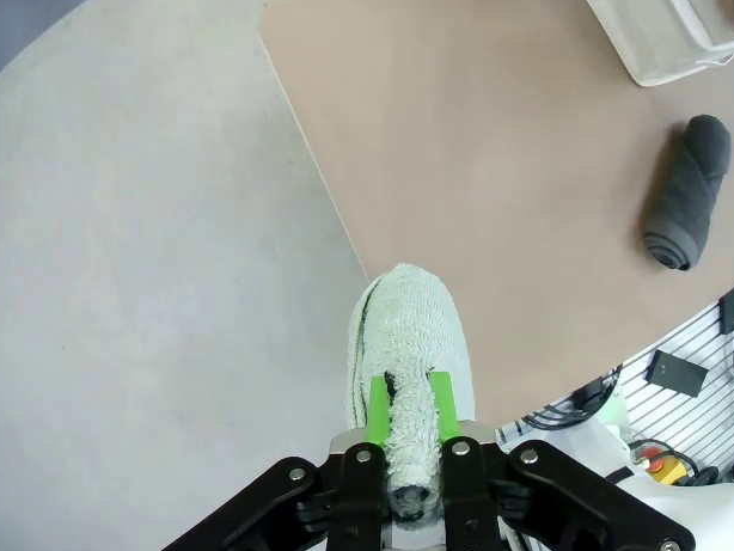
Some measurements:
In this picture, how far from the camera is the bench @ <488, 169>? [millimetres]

470

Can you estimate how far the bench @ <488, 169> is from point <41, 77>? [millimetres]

1826

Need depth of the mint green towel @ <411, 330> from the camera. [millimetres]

170

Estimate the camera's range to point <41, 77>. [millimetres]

1287

